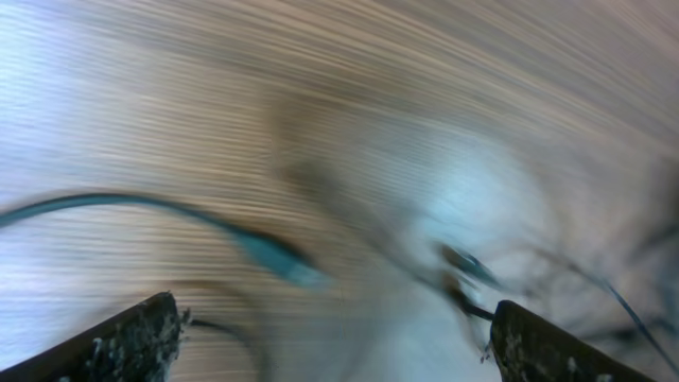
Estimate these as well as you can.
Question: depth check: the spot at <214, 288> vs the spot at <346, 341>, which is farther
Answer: The spot at <346, 341>

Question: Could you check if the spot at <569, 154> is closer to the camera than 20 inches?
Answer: Yes

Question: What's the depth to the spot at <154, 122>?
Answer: Approximately 5.1 inches

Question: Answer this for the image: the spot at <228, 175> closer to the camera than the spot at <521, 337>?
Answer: No

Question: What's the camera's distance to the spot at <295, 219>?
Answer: Approximately 6.3 inches

